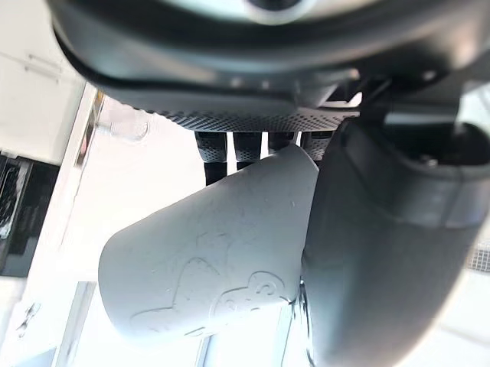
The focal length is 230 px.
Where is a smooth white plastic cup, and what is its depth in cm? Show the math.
Position in the image: (215, 258)
Endpoints: (190, 196), (247, 312)
Apparent size = sqrt((247 - 190)**2 + (312 - 196)**2) = 129 px
Actual size ~ 5.2 cm
Depth = focal length * actual size / apparent size = 230 * 5.2 / 129 = 9.3 cm
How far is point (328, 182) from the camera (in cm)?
6.1
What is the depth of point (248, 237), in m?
0.08
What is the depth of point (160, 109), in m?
0.07
